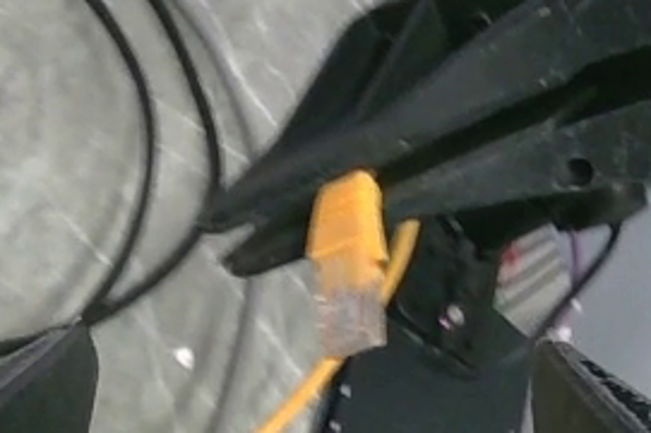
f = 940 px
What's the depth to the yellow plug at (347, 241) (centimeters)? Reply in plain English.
In this image, the depth of the yellow plug at (347, 241) is roughly 19 centimeters.

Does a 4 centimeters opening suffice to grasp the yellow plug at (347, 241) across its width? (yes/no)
yes

